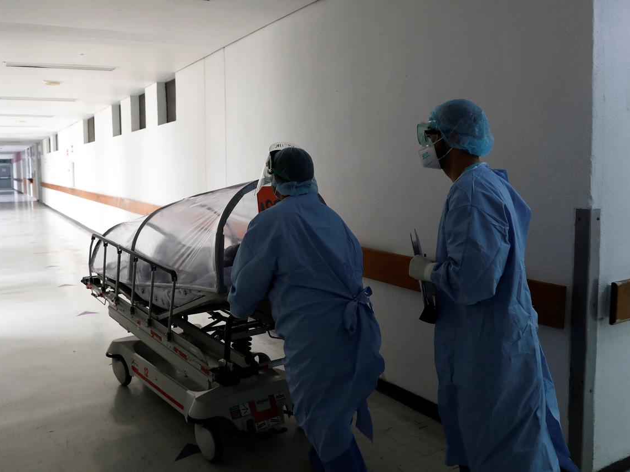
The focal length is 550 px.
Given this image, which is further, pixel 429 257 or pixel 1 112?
pixel 1 112

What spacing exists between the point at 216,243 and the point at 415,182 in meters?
1.17

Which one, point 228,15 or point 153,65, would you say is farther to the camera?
point 153,65

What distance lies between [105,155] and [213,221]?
8519 mm

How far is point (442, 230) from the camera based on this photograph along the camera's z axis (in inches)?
76.9

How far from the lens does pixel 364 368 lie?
2.14m

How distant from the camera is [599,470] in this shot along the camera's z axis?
237 cm

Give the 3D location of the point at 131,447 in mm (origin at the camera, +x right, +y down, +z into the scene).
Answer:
(-930, 1070, 2777)

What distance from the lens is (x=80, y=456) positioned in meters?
2.69

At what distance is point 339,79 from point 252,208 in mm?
1267

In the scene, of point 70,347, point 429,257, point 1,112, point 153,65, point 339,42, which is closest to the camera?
point 429,257

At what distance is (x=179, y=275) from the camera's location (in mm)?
2782

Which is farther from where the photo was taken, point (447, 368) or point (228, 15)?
point (228, 15)

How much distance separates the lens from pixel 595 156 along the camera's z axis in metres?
2.15

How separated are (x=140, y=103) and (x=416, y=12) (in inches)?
259

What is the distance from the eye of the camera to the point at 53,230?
12.0m

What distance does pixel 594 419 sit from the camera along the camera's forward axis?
230 cm

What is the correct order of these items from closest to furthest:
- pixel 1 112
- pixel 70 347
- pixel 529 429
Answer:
1. pixel 529 429
2. pixel 70 347
3. pixel 1 112

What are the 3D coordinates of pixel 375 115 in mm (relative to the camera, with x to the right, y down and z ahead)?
(367, -729, 3325)

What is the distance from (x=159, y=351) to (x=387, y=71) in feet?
6.73

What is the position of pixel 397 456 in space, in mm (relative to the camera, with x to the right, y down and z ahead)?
(406, 1084, 2694)

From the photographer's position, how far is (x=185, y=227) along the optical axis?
297cm

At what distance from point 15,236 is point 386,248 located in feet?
32.3
